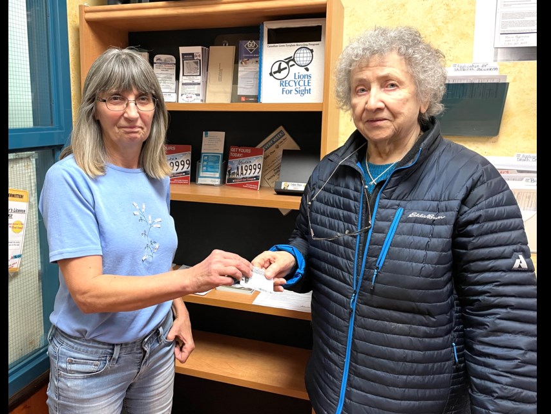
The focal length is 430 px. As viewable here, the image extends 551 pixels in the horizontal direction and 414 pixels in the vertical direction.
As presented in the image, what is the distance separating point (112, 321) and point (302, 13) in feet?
4.71

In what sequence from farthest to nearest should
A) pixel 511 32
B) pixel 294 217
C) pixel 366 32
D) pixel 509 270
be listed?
pixel 294 217, pixel 511 32, pixel 366 32, pixel 509 270

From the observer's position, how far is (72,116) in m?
2.07

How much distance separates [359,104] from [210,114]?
111 cm

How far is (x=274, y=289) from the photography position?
143 cm

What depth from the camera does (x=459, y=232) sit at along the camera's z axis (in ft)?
3.95

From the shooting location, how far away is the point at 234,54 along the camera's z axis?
2.08 m

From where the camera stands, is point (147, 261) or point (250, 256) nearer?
point (147, 261)

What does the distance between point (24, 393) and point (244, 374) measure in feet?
3.08

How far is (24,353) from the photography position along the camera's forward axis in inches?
75.1

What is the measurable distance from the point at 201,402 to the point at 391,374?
154 centimetres

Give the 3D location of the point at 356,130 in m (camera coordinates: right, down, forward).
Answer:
(0.28, -0.27, 1.52)

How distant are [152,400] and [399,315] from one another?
2.85 ft

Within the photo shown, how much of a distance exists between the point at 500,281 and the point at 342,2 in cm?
142

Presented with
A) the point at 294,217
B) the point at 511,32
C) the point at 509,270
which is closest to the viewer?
the point at 509,270

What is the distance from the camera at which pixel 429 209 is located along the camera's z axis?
1236 millimetres

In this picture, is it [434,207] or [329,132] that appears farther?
[329,132]

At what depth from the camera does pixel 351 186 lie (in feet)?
4.57

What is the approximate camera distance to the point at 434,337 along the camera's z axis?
125cm

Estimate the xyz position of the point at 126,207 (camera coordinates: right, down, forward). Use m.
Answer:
(-0.45, 0.00, 1.31)

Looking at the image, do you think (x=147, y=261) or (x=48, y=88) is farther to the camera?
(x=48, y=88)

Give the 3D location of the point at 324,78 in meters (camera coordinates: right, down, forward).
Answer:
(0.20, -0.52, 1.77)

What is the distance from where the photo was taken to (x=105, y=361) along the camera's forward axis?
1280mm
